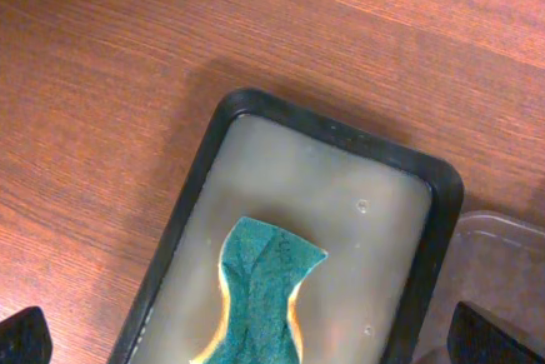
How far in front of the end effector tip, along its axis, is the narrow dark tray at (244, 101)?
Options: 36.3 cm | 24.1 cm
24.1 cm
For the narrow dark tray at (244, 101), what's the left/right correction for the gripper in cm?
0.6 cm to the left
